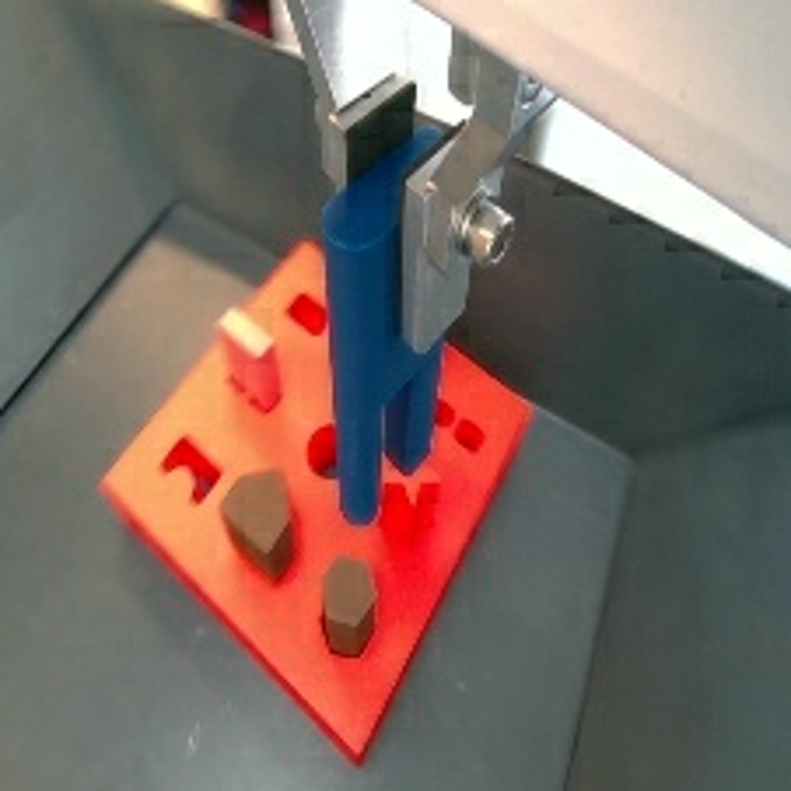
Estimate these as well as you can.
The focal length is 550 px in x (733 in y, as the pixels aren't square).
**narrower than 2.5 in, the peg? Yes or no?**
Yes

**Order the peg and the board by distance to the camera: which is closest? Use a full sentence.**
When the peg and the board are compared by distance to the camera, the closer is the peg.

